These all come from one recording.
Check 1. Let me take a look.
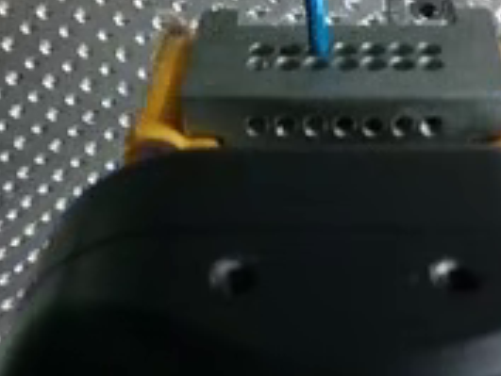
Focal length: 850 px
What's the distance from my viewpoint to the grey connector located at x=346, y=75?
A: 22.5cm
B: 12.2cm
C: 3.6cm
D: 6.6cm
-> B
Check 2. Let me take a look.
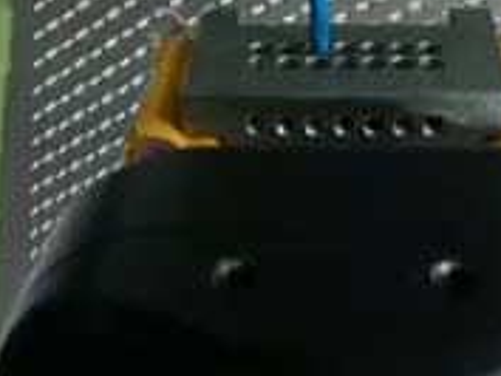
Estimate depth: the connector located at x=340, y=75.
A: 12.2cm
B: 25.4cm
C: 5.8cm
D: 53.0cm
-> A
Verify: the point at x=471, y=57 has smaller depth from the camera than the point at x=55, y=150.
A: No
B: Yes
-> B
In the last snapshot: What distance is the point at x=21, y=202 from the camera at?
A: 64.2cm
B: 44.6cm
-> A
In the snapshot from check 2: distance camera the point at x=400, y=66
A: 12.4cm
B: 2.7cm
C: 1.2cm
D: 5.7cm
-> A
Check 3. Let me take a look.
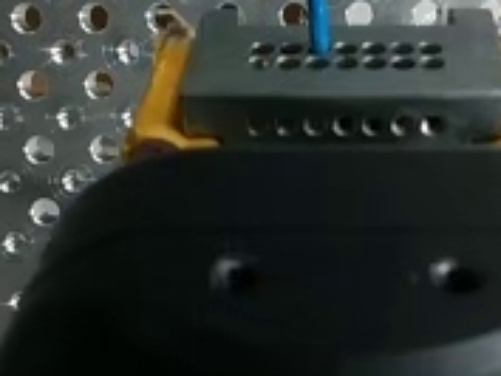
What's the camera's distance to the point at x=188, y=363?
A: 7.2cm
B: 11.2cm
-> A
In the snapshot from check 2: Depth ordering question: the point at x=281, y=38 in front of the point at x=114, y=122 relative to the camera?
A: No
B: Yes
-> B
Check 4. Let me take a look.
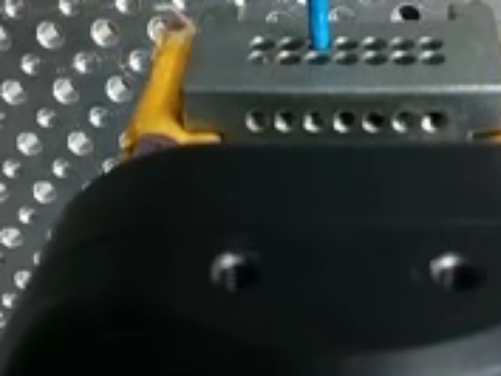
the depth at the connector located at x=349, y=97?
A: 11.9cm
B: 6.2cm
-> A
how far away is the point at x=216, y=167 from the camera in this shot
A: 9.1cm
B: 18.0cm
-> A
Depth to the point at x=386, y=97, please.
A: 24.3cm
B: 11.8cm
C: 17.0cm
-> B
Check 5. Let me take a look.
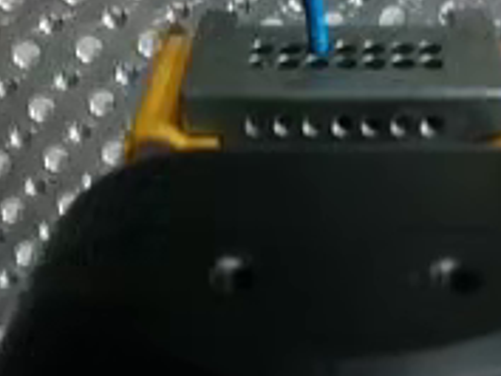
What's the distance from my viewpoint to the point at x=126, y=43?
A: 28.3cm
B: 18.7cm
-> A
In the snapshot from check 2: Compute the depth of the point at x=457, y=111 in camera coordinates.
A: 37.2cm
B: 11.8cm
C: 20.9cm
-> B
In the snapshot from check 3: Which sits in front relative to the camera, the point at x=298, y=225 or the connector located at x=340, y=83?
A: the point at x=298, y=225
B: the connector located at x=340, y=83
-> A
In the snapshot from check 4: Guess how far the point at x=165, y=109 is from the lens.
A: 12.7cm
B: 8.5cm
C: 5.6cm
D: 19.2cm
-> A
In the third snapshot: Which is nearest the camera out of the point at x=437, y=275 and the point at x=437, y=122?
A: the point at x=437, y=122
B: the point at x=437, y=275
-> B
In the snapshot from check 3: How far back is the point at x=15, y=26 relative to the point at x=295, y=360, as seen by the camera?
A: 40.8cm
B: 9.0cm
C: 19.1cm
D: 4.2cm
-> C
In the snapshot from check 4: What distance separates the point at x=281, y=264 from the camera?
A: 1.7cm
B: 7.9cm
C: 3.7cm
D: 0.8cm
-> B
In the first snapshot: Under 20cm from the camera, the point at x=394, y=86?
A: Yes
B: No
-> A
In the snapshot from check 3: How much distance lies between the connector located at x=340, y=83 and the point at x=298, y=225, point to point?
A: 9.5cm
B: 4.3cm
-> B
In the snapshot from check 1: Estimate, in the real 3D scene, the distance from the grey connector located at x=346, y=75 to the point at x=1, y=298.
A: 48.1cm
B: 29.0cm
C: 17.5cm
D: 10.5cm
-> A
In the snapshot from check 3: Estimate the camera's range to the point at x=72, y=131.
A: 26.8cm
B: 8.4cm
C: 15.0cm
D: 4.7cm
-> A
